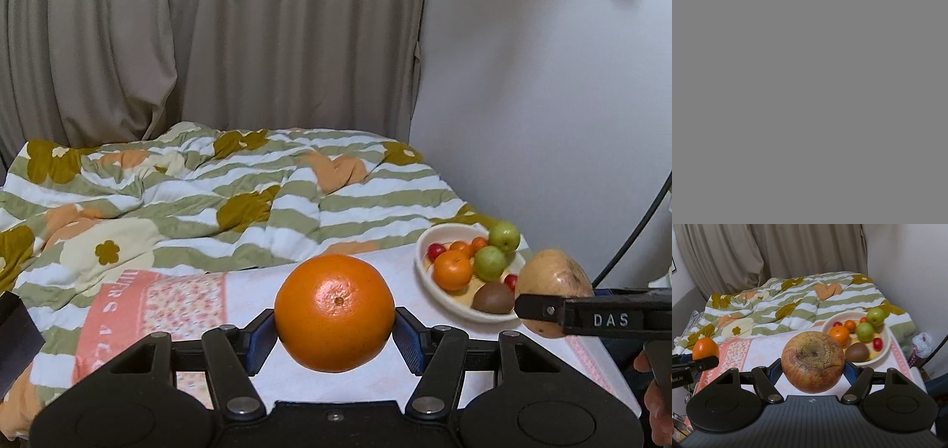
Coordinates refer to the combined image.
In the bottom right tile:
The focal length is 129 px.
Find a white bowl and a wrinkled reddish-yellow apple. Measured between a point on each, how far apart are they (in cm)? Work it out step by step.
White bowl: at (886, 344), depth ≈ 29.4 cm
Wrinkled reddish-yellow apple: at (812, 361), depth ≈ 10.8 cm
Offset across the image ≈ 19.6 cm
Depth offset = 29.4 − 10.8 = 18.6 cm
Total distance = √(offset across the image² + depth offset²) = √(19.6² + 18.6²) = 27.0 cm
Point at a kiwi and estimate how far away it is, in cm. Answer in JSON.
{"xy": [856, 352], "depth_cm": 28.4}
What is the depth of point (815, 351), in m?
0.115
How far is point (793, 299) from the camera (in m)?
0.946
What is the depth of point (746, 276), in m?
1.239
